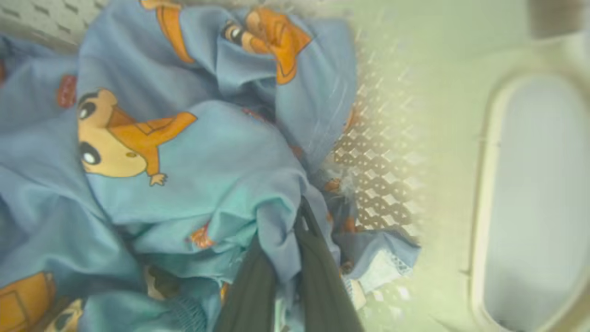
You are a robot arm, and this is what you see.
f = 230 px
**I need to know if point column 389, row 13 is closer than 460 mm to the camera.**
yes

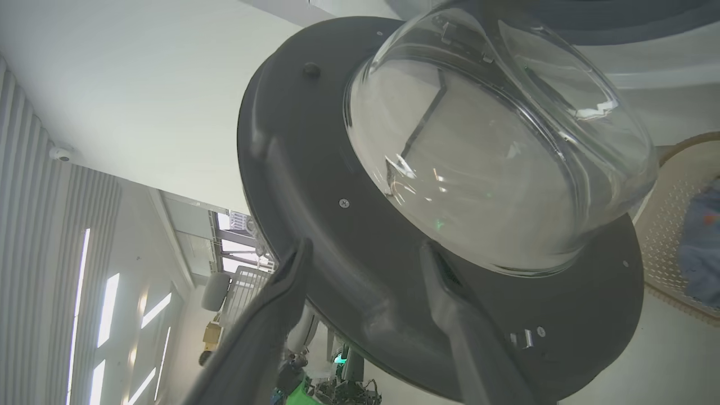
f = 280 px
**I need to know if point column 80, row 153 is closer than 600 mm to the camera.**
no

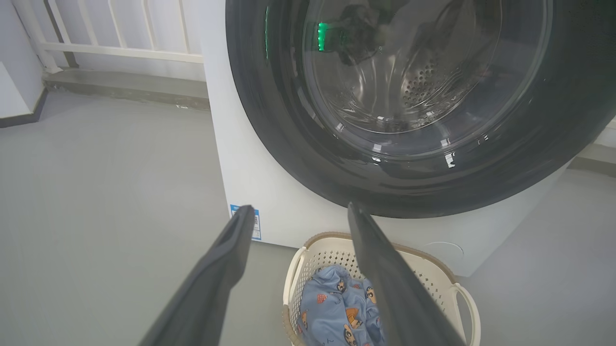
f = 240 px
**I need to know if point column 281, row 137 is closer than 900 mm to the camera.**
yes

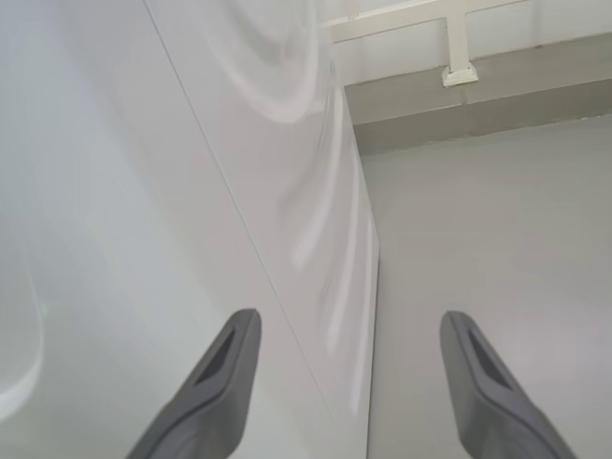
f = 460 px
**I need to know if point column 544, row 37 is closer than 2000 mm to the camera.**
yes

